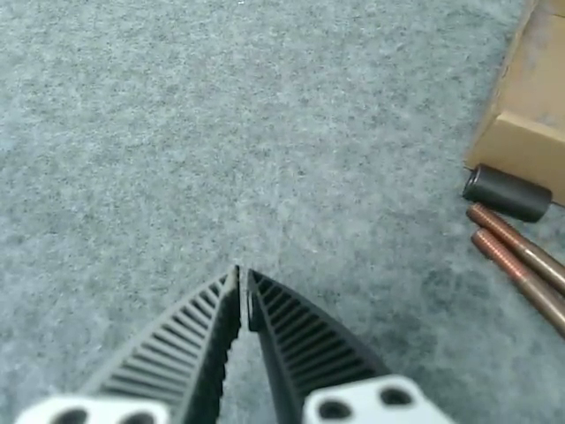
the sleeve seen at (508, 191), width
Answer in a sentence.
The width across the sleeve seen at (508, 191) works out to 18 mm.
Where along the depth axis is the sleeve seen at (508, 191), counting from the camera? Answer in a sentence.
The sleeve seen at (508, 191) is at a depth of 183 mm.
